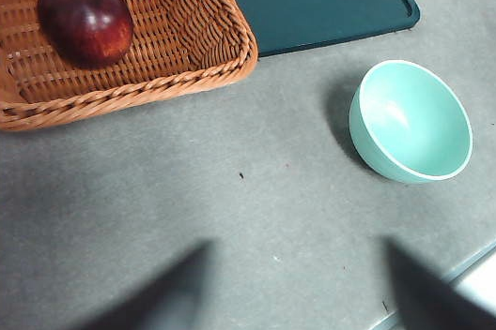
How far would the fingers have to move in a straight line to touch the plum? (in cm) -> 24.0cm
